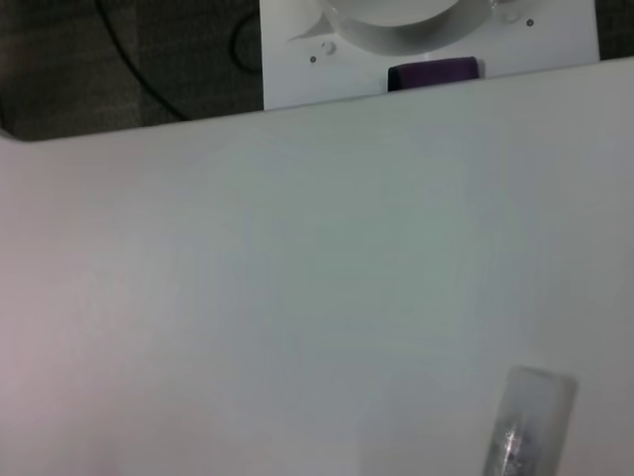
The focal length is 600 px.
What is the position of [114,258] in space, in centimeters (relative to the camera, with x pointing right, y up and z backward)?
(-8.4, -0.8, -25.9)

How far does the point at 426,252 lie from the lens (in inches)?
8.84

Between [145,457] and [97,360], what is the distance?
4.5 cm

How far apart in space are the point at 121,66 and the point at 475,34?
78.4 cm

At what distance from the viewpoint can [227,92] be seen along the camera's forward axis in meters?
1.191

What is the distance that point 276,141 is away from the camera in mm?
244

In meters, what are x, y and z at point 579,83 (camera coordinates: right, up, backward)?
(0.095, 0.056, -0.217)

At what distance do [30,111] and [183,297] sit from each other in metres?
1.257

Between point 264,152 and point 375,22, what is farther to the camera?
point 375,22

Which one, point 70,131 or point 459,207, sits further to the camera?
point 70,131

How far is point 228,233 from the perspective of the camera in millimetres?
246

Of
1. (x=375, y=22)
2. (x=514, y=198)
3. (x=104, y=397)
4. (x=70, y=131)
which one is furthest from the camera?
(x=70, y=131)

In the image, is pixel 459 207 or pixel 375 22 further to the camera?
pixel 375 22

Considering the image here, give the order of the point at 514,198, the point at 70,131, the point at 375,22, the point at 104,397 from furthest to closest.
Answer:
the point at 70,131 > the point at 375,22 > the point at 104,397 > the point at 514,198

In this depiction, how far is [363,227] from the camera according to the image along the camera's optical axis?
0.759 ft

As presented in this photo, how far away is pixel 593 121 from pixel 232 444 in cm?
18.0

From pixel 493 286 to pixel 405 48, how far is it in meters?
0.630

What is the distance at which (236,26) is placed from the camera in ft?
3.921

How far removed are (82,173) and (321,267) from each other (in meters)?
0.116

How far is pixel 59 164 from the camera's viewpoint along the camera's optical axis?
0.269 meters

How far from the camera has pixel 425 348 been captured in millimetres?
222

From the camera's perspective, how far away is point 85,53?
50.94 inches

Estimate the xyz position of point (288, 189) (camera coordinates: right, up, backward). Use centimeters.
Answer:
(-0.9, 2.0, -24.1)
